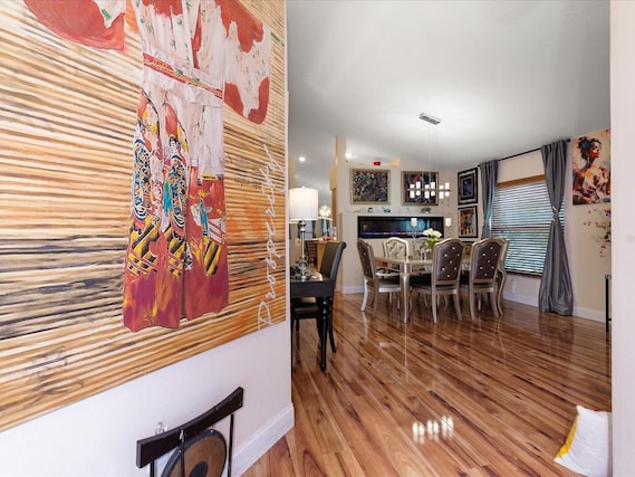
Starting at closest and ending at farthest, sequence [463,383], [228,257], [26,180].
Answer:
[26,180] → [228,257] → [463,383]

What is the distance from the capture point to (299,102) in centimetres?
533

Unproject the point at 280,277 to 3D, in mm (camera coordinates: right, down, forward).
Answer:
(-201, 210, 1793)

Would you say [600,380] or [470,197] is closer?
[600,380]

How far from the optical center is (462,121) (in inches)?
183

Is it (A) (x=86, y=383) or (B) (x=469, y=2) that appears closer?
(A) (x=86, y=383)

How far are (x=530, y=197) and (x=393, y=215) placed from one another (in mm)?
2350

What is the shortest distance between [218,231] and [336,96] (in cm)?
404

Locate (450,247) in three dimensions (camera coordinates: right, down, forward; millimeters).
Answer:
(1622, 108, 4107)

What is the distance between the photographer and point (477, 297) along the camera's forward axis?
526 cm

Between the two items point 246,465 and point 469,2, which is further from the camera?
point 469,2

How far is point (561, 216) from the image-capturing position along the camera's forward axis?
474 cm

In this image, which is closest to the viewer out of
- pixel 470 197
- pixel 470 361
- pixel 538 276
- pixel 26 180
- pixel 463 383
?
pixel 26 180

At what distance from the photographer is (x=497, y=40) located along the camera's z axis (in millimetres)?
2945

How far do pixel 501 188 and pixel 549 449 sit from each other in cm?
499

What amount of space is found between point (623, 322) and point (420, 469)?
3.45ft

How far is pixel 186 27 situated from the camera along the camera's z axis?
121cm

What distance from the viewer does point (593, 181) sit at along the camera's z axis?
14.2 ft

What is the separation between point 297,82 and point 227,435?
4.38m

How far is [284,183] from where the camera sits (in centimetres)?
185

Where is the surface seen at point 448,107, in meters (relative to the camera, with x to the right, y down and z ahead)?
(1.69, -1.70, 4.35)

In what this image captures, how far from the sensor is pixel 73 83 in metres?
0.86

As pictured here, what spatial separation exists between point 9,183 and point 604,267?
5544mm
